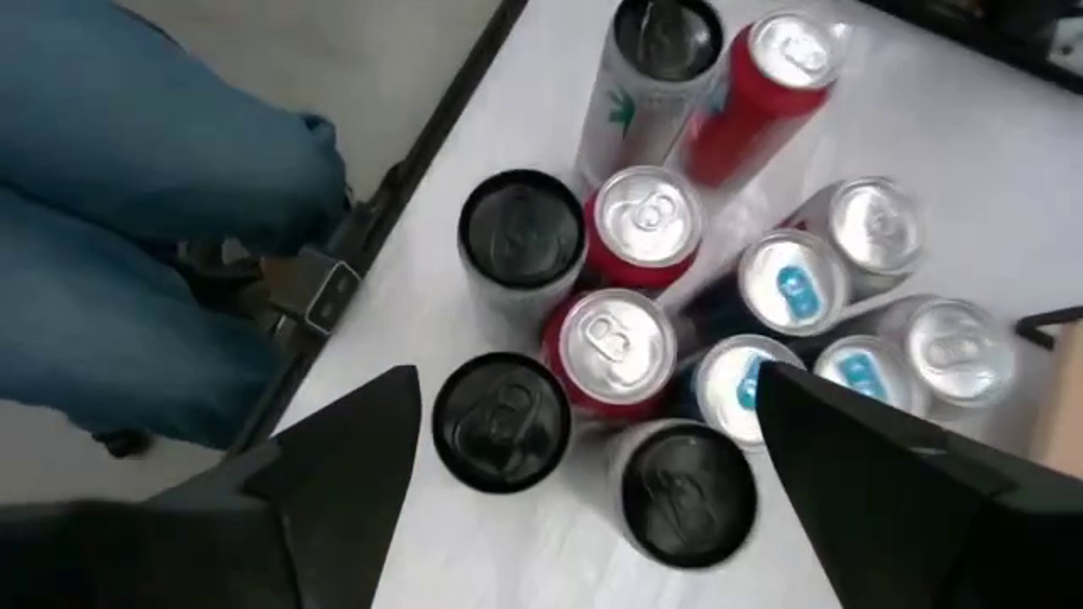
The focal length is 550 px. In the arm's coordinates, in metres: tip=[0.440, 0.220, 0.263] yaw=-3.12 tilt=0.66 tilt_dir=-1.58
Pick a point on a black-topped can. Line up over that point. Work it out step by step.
Black-topped can: at (501, 413)
Spot straight below the gripper: (559, 436)
Error right in the picture ≈ -0.023 m
Error up in the picture ≈ 0.008 m
Picture right, in the arm's axes = (cos(yaw), sin(yaw)) = (cos(-3.12), sin(-3.12)) = (-1.000, -0.022)
Picture up, in the arm's axes = (-sin(yaw), cos(yaw)) = (0.022, -1.000)
Move = error right × picture right + error up × picture up = -0.023 × (-1.000, -0.022) + 0.008 × (0.022, -1.000) = (0.023, -0.007) m
New position = tip + move = (0.440, 0.220) + (0.023, -0.007) = (0.463, 0.213) m
Distance to move = √(0.023² + (-0.007)²) = 0.024 m
Lined up before moving (within 0.02 m)? 0.024 ≥ 0.02, so no
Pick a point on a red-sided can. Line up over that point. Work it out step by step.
Red-sided can: at (611, 340)
Spot straight below the gripper: (559, 436)
Error right in the picture ≈ 0.026 m
Error up in the picture ≈ 0.045 m
Picture right, in the arm's axes = (cos(yaw), sin(yaw)) = (cos(-3.12), sin(-3.12)) = (-1.000, -0.022)
Picture up, in the arm's axes = (-sin(yaw), cos(yaw)) = (0.022, -1.000)
Move = error right × picture right + error up × picture up = 0.026 × (-1.000, -0.022) + 0.045 × (0.022, -1.000) = (-0.025, -0.046) m
New position = tip + move = (0.440, 0.220) + (-0.025, -0.046) = (0.415, 0.174) m
Distance to move = √((-0.025)² + (-0.046)²) = 0.052 m
Lined up before moving (within 0.02 m)? 0.052 ≥ 0.02, so no
